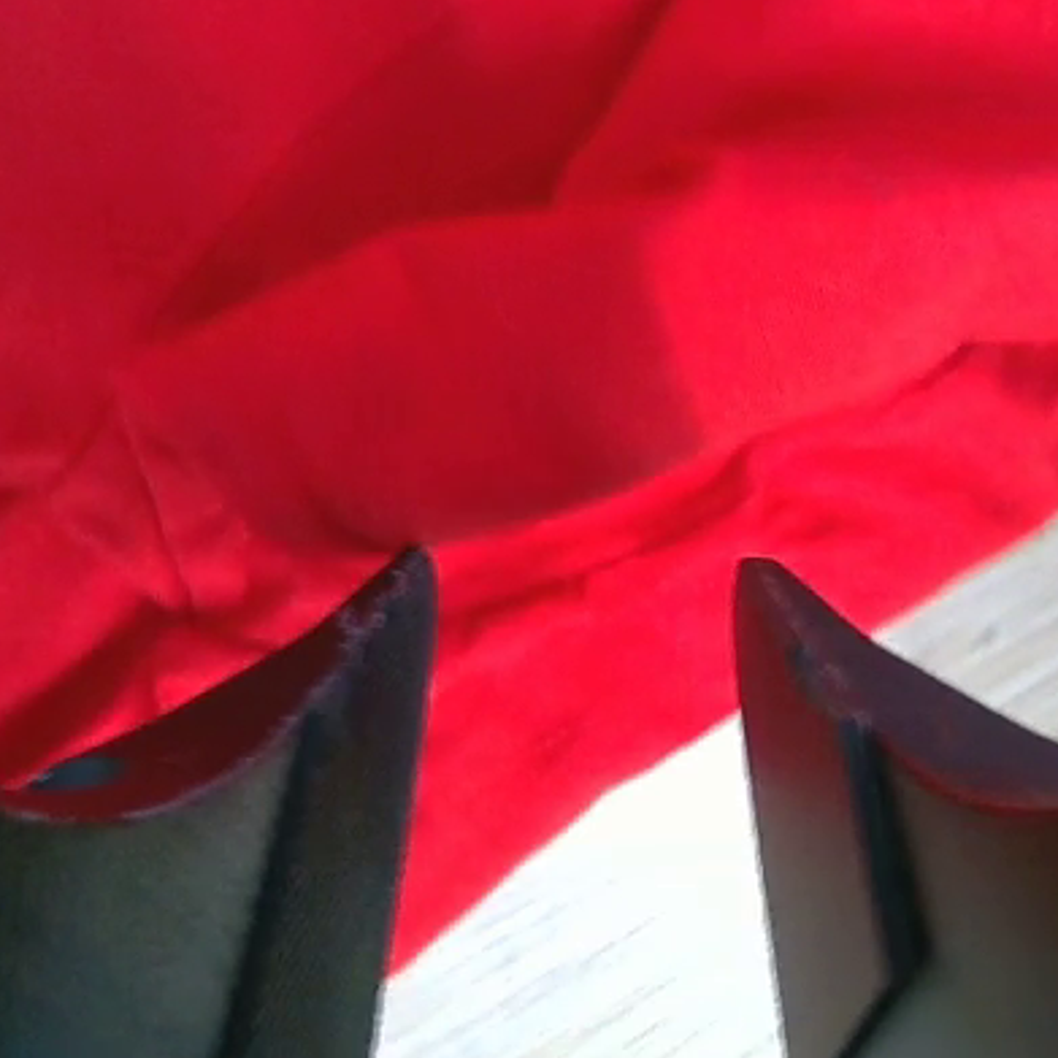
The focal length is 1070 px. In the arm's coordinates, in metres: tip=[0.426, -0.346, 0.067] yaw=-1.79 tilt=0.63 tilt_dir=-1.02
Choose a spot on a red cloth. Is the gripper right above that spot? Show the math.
Red cloth: at (128, 391)
Going straight down, the gripper lands at: (476, 449)
Offset right in the picture ≈ -0.053 m
Offset up in the picture ≈ 0.025 m
Picture right, in the arm's axes = (cos(yaw), sin(yaw)) = (cos(-1.79), sin(-1.79)) = (-0.217, -0.976)
Picture up, in the arm's axes = (-sin(yaw), cos(yaw)) = (0.976, -0.217)
Move = offset right × picture right + offset up × picture up = -0.053 × (-0.217, -0.976) + 0.025 × (0.976, -0.217) = (0.036, 0.046) m
Goal = tip + move = (0.426, -0.346) + (0.036, 0.046) = (0.462, -0.300) m
Length of the move = √(0.036² + 0.046²) = 0.058 m
Lined up (within 0.02 m)? 0.058 ≥ 0.02, so no
